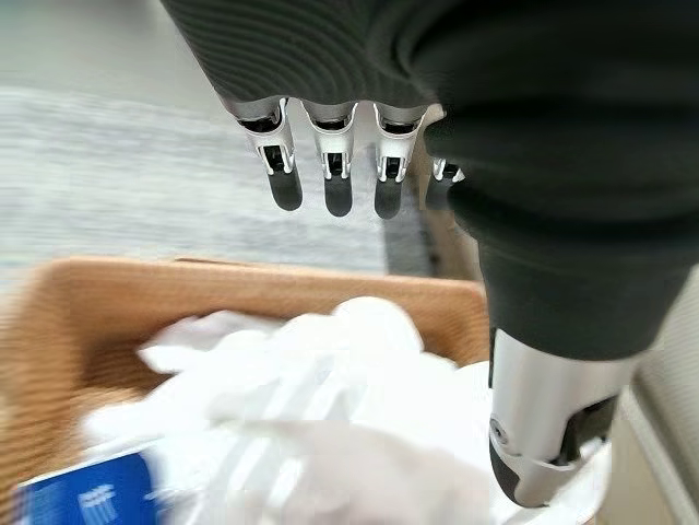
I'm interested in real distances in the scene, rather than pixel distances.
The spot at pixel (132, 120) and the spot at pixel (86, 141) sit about 12.6 cm from each other.
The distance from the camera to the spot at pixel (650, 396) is 26.6 cm.
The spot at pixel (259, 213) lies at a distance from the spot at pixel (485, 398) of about 56.4 cm.
